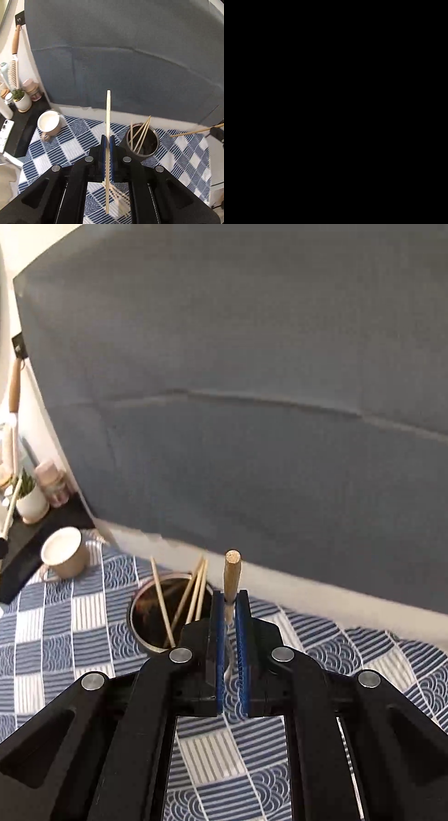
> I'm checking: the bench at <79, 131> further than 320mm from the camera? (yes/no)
Yes.
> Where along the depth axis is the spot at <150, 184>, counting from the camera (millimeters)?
63mm.
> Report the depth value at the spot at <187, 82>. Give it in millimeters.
325mm.
